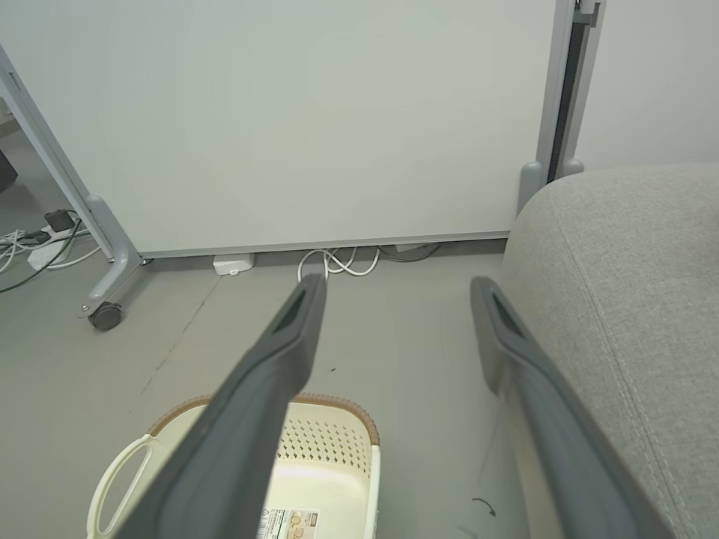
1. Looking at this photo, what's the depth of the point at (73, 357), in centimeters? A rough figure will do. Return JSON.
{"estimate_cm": 81}
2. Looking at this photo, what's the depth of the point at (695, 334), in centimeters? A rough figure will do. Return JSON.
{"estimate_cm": 21}
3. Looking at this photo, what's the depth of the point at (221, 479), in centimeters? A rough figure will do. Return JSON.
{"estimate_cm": 6}
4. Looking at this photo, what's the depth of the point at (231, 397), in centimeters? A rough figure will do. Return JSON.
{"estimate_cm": 7}
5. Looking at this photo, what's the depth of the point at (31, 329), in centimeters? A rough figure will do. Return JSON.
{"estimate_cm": 91}
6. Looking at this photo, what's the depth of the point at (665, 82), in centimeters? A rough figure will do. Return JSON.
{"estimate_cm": 54}
